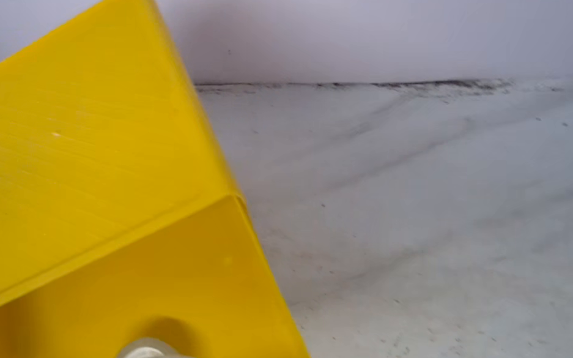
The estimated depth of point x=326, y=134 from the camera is 19 in.
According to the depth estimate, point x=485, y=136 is 19 in from the camera.
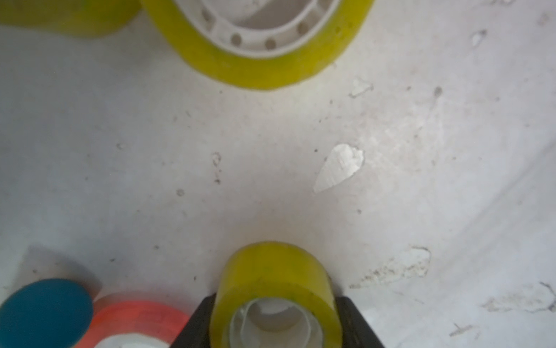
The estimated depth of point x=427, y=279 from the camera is 4 in.
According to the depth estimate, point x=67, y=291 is 3 in from the camera.
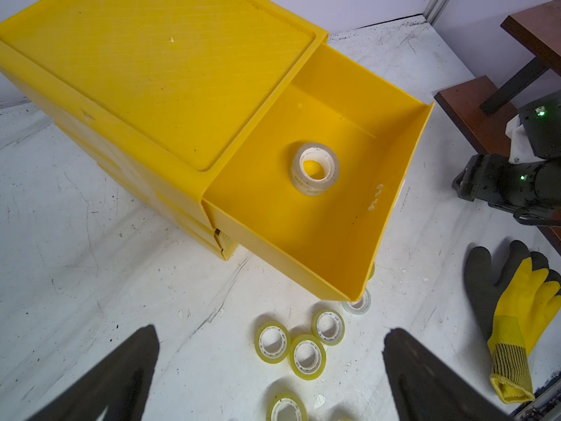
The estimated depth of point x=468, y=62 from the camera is 23 in.
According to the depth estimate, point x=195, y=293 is 13 in from the camera.
